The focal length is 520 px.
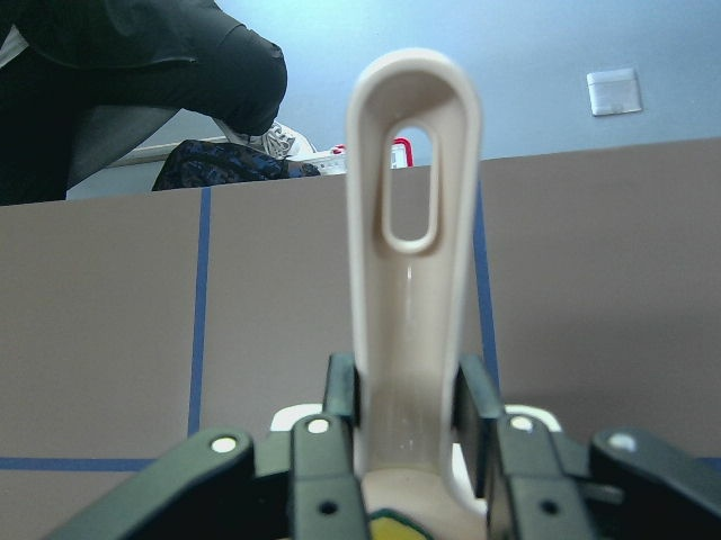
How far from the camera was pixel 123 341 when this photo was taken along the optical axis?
41.6 cm

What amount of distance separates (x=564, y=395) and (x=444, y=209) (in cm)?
28.1

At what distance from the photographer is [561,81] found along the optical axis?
4.188 ft

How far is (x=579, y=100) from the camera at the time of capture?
124.9 centimetres

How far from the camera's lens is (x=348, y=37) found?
1448mm

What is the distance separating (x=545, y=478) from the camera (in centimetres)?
8.8

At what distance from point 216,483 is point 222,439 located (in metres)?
0.011

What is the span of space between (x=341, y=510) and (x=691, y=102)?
1.411 metres

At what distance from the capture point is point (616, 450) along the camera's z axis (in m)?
0.099

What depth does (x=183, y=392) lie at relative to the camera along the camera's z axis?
15.86 inches

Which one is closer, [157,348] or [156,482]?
[156,482]

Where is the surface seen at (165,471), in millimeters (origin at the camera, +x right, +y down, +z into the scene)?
(-35, 36, 91)

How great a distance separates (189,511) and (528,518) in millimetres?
56

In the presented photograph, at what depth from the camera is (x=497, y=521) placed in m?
0.096

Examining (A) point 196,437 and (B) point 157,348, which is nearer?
(A) point 196,437

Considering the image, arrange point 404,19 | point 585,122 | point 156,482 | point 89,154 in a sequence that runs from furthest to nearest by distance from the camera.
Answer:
point 404,19
point 585,122
point 89,154
point 156,482

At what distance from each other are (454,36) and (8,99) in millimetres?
1081

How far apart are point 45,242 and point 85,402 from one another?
0.141 meters

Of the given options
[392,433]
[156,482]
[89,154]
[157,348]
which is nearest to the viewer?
[156,482]

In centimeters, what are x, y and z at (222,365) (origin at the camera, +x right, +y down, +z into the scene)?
(-11.0, 7.5, 40.2)

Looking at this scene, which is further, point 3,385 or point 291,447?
point 3,385

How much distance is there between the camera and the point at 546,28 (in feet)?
4.379

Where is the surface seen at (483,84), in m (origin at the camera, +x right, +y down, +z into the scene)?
(0.299, -0.464, 1.313)
